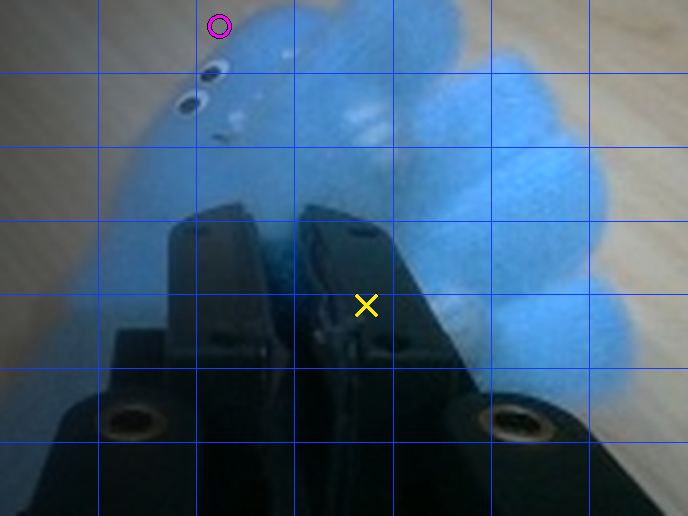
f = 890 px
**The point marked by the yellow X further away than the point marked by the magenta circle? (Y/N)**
N

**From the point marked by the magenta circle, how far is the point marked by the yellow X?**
That's roughly 16.2 cm.

